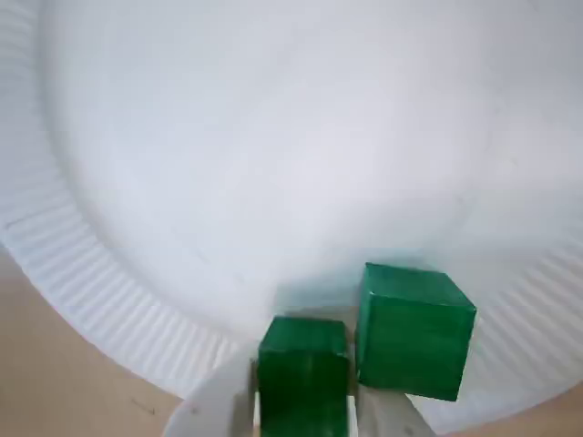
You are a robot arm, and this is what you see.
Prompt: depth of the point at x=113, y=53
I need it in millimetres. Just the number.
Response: 104

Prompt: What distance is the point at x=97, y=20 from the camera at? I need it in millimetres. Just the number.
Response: 101

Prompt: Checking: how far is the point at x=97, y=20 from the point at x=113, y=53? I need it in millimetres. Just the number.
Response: 10

